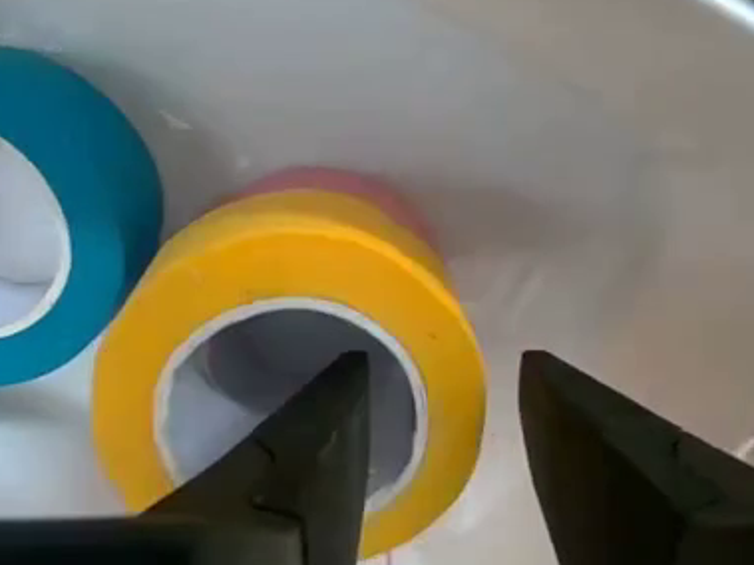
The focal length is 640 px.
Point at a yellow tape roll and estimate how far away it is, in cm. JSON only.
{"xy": [293, 271], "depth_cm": 8.8}
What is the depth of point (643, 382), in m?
0.137
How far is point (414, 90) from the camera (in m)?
0.124
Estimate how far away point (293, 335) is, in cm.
12.4
